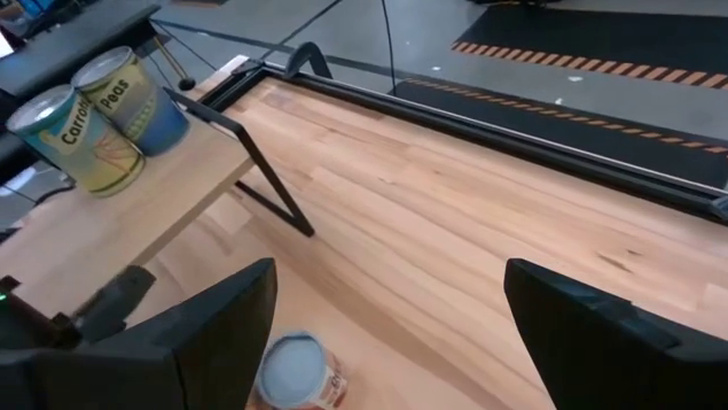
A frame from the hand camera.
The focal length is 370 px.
1. Is the distance from the camera to the spot at pixel column 101, row 278 greater than the distance to the spot at pixel column 597, row 180?
no
2. At what distance from the camera does the spot at pixel column 295, row 63 appear? I need it in cm.
73.2
3. Which is farther from the spot the photo was taken from, the spot at pixel column 34, row 333 or the spot at pixel column 214, row 268?
spot at pixel column 214, row 268
4. I'd like the distance from the camera to the spot at pixel column 200, row 221. I need it in cm.
56.5
5. What is the distance between the spot at pixel column 200, row 221 and the spot at pixel column 214, row 268, measured point to point? I need it in cm.
10.7
6. How far is the spot at pixel column 295, row 63 from the spot at pixel column 443, row 262? I need it in cm.
52.4
7. Give an estimate of the distance between the spot at pixel column 34, row 333 and the spot at pixel column 597, row 180. I need it in cm.
50.5
